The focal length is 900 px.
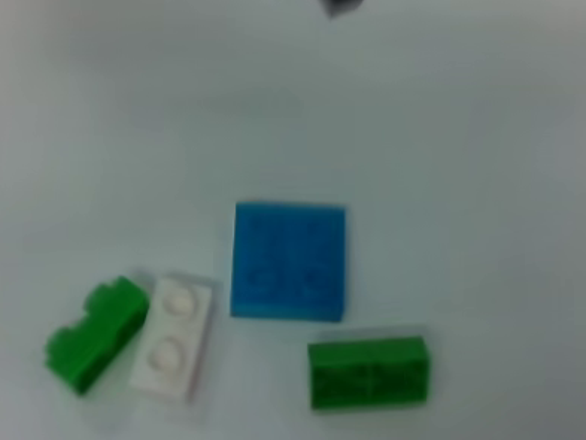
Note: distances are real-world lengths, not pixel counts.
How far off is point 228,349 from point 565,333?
0.313 ft

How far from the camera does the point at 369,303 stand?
258 mm

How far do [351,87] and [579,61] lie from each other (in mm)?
73

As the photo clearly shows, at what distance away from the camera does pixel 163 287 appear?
0.248 metres

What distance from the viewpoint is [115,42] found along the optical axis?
0.954 feet

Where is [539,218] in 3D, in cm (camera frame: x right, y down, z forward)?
(7.3, 0.0, 27.2)

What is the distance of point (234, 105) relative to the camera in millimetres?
283

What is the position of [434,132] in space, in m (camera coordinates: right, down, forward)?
(0.044, -0.027, 0.282)

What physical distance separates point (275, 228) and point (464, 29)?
0.097 metres

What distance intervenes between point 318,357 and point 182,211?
6.3cm

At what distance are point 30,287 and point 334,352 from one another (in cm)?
8.9

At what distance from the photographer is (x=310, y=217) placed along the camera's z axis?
0.846ft

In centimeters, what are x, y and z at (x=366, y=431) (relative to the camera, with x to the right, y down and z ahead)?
(2.0, 5.8, 24.3)

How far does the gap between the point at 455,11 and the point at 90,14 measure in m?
0.118

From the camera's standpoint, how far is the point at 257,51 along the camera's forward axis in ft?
0.956

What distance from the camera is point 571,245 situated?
26.8cm

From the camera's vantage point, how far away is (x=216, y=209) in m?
0.268

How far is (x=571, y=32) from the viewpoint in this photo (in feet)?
0.980

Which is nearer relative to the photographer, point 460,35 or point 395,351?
point 395,351

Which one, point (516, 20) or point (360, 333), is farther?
point (516, 20)
